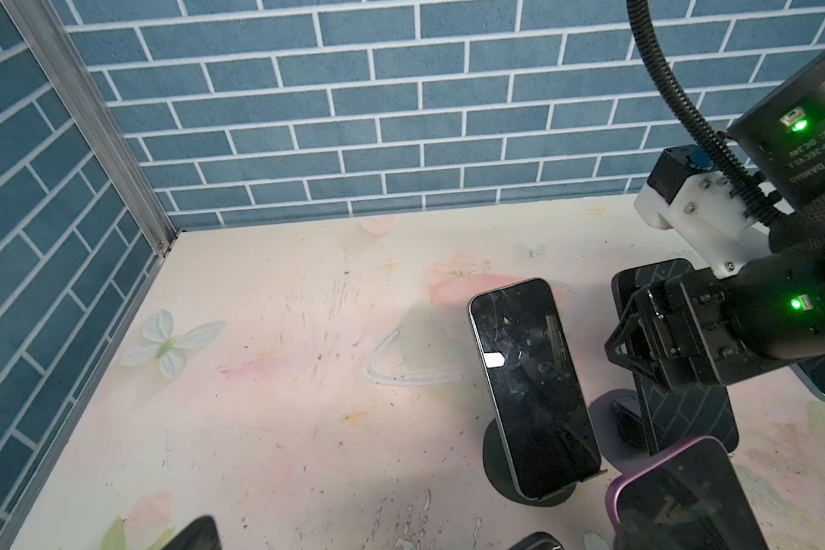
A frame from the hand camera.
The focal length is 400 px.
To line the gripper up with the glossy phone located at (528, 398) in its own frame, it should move 0.09 m to the right and 0.11 m down.
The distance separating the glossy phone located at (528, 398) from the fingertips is 0.23 m.
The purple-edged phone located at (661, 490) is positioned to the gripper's right.
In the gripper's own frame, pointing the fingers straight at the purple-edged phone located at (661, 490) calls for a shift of 0.13 m to the right and 0.08 m down.
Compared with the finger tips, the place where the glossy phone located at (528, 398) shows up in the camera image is higher.
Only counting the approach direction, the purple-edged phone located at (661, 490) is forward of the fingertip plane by 0.08 m.
